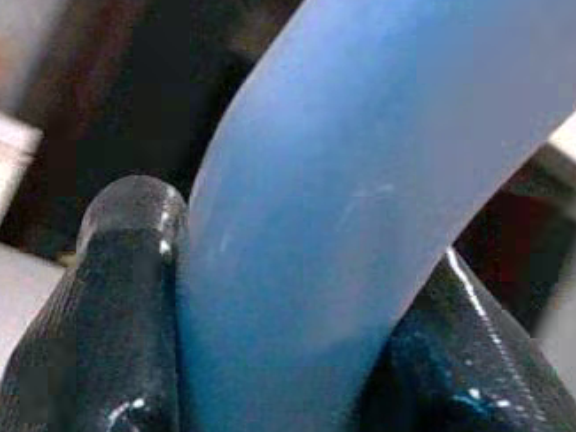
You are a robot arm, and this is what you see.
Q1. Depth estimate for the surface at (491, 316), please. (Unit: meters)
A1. 0.069 m

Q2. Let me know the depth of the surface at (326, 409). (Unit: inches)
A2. 2.7 in

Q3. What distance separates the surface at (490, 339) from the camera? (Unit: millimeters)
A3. 65 mm

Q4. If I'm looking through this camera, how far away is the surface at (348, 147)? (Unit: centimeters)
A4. 5.9 cm

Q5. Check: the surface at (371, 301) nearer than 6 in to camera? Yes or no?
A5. yes

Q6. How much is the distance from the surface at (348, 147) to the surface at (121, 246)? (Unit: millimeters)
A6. 25 mm

